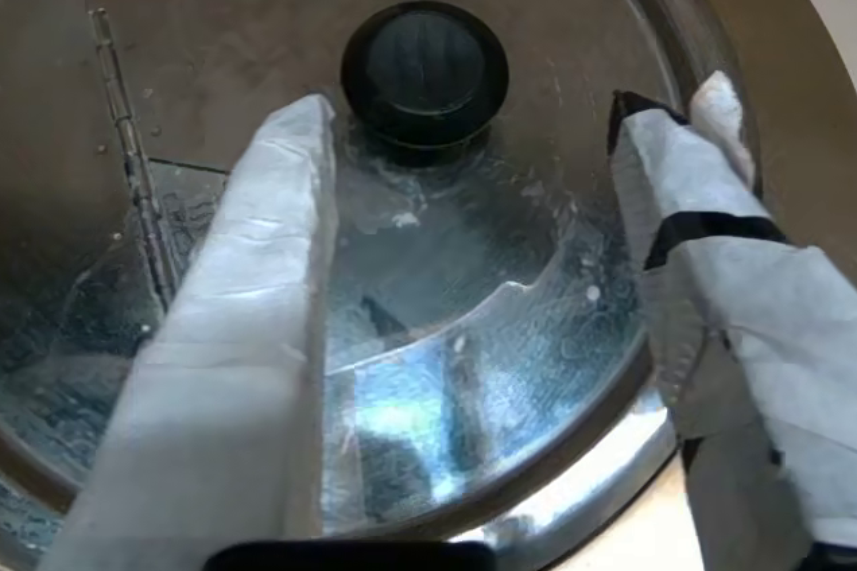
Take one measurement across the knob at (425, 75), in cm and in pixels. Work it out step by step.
Real size ≈ 4.3 cm
Endpoints: (362, 125), (488, 27)
Size in the image = √((488 − 362)² + (125 − 27)²) = 160 px
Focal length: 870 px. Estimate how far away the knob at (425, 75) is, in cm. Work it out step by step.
Distance from the camera = focal length × real size ÷ size in the image = 870 × 4.3 ÷ 160 = 23.4 cm
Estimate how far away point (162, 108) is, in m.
0.242
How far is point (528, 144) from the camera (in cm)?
23.7
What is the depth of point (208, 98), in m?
0.243
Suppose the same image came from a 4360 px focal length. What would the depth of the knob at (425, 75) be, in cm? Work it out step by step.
Distance from the camera = focal length × real size ÷ size in the image = 4360 × 4.3 ÷ 160 = 117.2 cm
